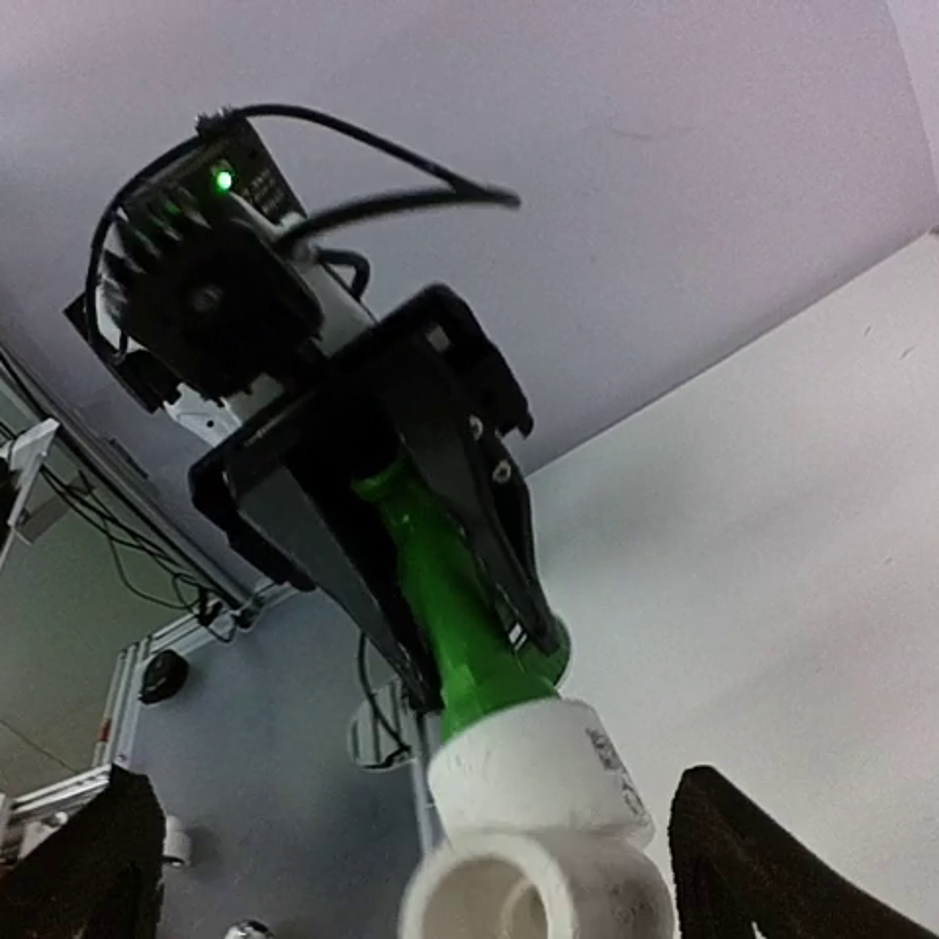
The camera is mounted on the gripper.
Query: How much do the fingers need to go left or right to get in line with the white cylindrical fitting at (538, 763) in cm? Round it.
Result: Looks like 2 centimetres to the right.
